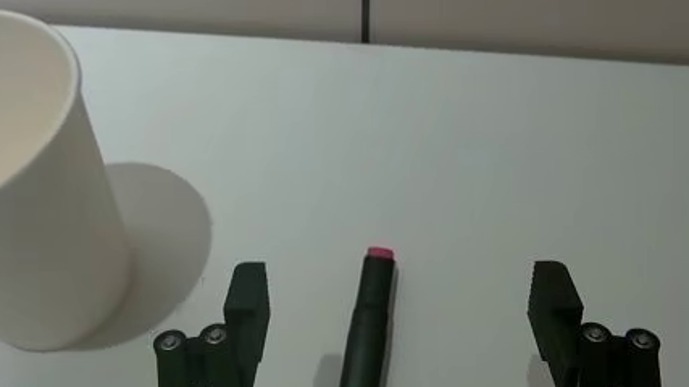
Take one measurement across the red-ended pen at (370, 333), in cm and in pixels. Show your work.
Physical size ~ 1.7 cm
Edge pixels: (348, 330), (392, 337)
Size in the image = sqrt((392 - 348)**2 + (337 - 330)**2) = 45 px
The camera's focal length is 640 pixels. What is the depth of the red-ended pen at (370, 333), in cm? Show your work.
Distance from the camera = focal length * physical size / size in the image = 640 * 1.7 / 45 = 24.2 cm
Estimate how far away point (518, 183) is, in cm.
30.5
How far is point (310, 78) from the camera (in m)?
0.349
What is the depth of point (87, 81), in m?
0.347
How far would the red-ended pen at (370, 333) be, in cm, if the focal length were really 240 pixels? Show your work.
Distance from the camera = focal length * physical size / size in the image = 240 * 1.7 / 45 = 9.1 cm
